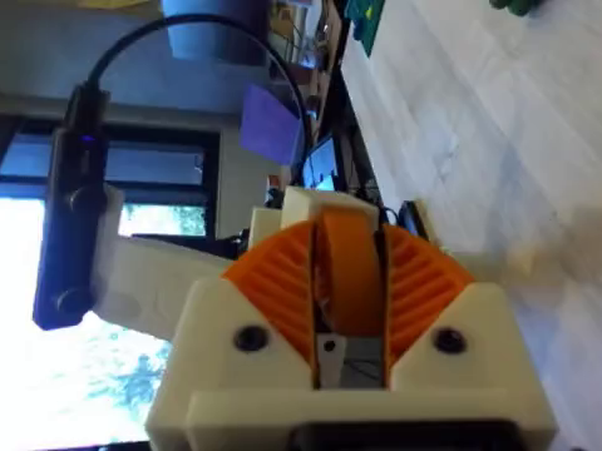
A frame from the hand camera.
the spot at pixel (103, 399) range from camera ... 91.7 in
the spot at pixel (507, 274) range from camera ... 12.9 in
the spot at pixel (169, 203) range from camera ... 112.1 in
the spot at pixel (15, 301) range from camera ... 93.2 in
